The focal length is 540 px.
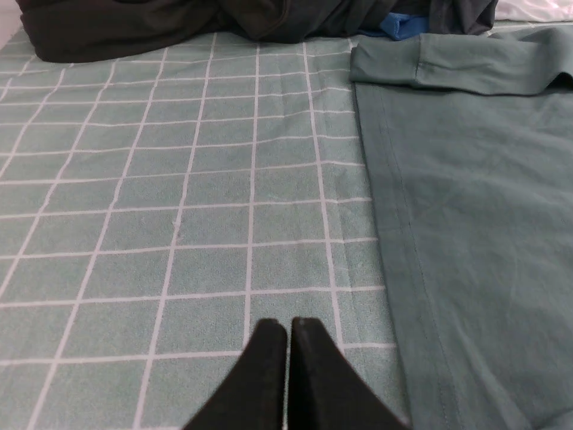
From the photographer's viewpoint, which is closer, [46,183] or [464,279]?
[464,279]

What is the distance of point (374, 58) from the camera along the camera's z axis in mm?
502

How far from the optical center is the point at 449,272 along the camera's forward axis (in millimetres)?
307

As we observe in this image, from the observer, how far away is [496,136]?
0.411 metres

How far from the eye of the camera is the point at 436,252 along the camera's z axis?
0.320m

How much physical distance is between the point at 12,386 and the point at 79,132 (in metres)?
0.244

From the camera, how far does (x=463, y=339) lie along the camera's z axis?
0.890ft

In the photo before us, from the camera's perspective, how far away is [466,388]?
0.250 m

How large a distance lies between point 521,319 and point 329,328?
9.9 cm

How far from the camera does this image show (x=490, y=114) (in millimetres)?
435

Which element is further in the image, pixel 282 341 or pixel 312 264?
pixel 312 264

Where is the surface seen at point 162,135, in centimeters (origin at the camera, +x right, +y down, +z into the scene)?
(-10.2, -6.5, 43.9)

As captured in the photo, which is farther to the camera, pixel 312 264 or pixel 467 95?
pixel 467 95

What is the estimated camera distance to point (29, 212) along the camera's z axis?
0.367 meters

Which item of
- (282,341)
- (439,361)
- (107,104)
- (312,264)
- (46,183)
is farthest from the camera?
(107,104)

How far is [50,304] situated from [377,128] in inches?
10.68

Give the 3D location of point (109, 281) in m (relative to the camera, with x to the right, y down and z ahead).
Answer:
(-0.104, 0.039, 0.314)

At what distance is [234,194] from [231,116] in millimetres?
108

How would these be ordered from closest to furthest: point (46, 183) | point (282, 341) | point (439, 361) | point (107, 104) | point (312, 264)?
point (282, 341), point (439, 361), point (312, 264), point (46, 183), point (107, 104)

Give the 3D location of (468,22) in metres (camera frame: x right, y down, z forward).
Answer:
(0.180, -0.191, 0.542)

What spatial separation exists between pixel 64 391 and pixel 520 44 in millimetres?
452

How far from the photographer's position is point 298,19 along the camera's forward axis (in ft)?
1.793

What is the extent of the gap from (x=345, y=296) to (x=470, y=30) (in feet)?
1.244
